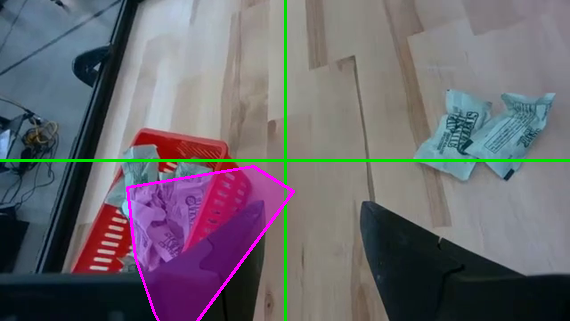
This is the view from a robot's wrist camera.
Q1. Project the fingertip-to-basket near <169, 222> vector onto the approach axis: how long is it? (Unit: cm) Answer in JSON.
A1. {"answer_cm": 11.3}

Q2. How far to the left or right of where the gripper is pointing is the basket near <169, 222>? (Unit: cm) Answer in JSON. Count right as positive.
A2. {"right_cm": -11.0}

